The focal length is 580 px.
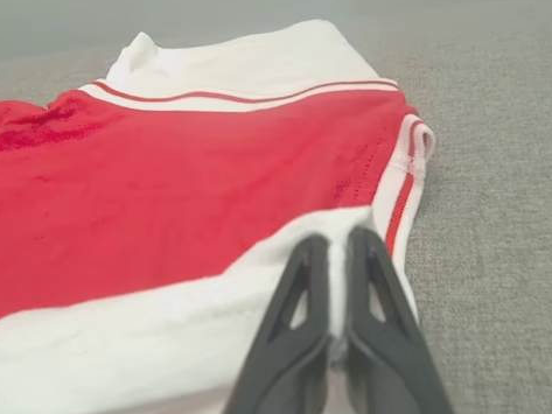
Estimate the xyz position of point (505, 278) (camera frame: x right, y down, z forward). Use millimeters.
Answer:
(68, 21, 166)

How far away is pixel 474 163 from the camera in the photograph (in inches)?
8.13

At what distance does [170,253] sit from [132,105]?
10.8cm

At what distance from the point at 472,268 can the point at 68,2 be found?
67.7 cm

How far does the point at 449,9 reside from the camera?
310 millimetres

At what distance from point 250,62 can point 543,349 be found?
21.3 cm

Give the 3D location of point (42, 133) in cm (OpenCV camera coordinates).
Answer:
(-11.0, -3.5, 28.2)

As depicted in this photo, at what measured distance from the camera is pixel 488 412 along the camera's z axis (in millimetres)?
140

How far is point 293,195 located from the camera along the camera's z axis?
208mm

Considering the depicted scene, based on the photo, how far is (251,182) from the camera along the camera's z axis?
0.718 feet

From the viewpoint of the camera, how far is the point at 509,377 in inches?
5.70

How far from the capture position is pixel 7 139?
0.288 metres

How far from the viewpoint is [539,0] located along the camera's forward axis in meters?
0.300

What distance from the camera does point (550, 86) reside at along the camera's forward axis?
236 mm

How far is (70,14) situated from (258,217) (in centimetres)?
62.3

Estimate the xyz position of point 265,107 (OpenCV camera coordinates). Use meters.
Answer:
(-0.005, -0.044, 0.256)

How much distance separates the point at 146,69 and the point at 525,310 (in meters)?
0.234
